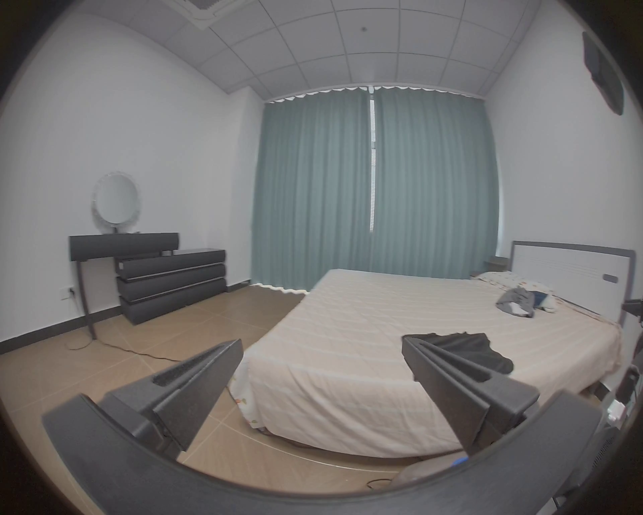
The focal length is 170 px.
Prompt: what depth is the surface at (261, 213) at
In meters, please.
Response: Estimated at 2.302 meters.

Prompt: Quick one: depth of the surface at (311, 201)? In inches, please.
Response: About 82.8 inches.

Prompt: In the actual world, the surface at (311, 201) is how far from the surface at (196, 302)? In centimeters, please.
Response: Looks like 177.9 centimeters.

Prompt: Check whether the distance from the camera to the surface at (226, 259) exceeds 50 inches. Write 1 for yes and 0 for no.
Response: 1

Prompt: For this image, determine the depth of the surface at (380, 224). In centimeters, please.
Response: Maybe 191.6 centimeters.

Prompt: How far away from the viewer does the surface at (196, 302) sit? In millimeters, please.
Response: Around 1600 millimeters.

